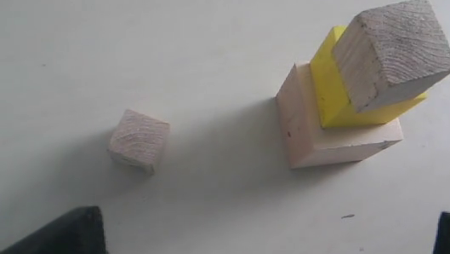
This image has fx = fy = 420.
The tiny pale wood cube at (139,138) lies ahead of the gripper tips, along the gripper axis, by 0.22 metres.
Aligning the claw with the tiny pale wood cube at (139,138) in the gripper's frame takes 0.11 metres to the left and 0.06 metres down.
